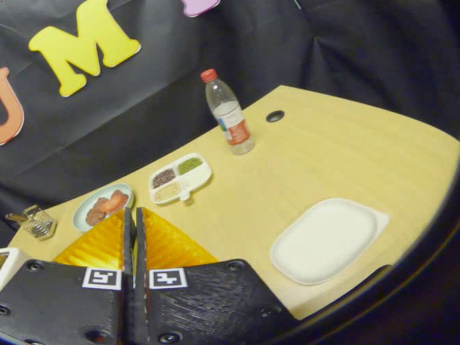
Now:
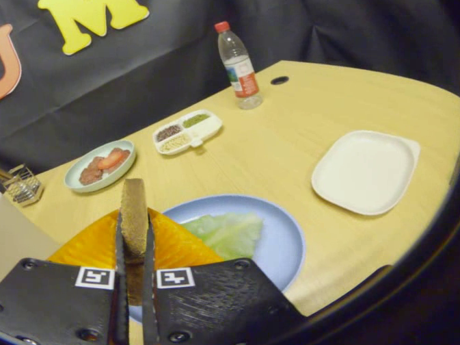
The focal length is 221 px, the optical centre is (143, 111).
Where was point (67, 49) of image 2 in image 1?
[64, 91]
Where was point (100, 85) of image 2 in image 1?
[100, 124]
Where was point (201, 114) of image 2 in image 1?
[195, 158]
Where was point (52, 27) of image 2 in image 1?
[47, 69]
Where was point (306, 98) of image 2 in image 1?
[297, 145]
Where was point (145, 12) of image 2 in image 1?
[136, 46]
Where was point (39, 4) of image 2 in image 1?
[30, 46]
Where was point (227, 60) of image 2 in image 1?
[216, 109]
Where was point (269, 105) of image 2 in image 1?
[259, 151]
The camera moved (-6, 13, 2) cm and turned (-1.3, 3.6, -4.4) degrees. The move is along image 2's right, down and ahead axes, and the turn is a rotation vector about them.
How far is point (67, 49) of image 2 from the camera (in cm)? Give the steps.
Same point in image 1: (64, 91)
Lens distortion: too large to triangulate
Estimated depth ≈ 74.8 cm
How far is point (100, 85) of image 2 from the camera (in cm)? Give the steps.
Same point in image 1: (100, 124)
Lens distortion: too large to triangulate
Estimated depth ≈ 77.9 cm
